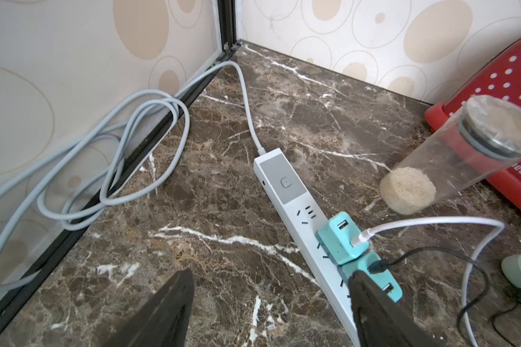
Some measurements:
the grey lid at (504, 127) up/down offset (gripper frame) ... 3.8 centimeters up
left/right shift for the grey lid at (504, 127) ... 21.1 centimeters to the right
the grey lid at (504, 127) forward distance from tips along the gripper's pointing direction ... 11.2 centimeters
